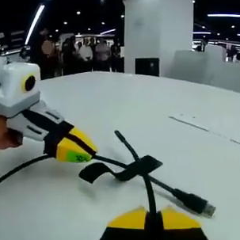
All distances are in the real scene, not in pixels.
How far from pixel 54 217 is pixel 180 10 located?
3473 millimetres

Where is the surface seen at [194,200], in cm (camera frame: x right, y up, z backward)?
(7.7, -8.8, -15.0)

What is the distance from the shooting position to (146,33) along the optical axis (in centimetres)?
274.4

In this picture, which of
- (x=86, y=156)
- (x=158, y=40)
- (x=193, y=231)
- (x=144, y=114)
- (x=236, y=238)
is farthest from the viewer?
(x=158, y=40)

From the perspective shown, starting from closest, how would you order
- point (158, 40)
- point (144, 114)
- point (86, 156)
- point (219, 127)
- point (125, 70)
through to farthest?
point (86, 156) < point (219, 127) < point (144, 114) < point (158, 40) < point (125, 70)

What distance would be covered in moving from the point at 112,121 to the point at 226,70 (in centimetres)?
90.9

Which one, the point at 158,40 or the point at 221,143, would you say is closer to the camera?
the point at 221,143

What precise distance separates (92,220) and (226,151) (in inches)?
9.75

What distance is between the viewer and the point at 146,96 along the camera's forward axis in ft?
2.119

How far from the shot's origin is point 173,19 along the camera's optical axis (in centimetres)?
252.6

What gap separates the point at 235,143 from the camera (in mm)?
273

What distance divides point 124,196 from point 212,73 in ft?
3.668

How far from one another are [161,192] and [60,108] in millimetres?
471

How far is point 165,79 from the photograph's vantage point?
108.9 cm

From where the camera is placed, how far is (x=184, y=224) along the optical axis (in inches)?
2.83

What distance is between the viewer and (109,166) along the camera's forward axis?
248 millimetres

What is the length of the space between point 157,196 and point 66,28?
20.258 feet

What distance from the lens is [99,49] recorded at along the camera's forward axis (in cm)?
546.3

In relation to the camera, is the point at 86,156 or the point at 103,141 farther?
the point at 103,141

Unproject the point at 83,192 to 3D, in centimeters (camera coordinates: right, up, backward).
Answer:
(-5.0, -9.2, -19.8)

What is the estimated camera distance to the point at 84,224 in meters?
0.150

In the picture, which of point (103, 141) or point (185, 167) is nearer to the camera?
point (185, 167)

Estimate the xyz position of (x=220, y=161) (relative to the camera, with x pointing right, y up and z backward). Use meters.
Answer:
(0.160, -0.068, -0.227)
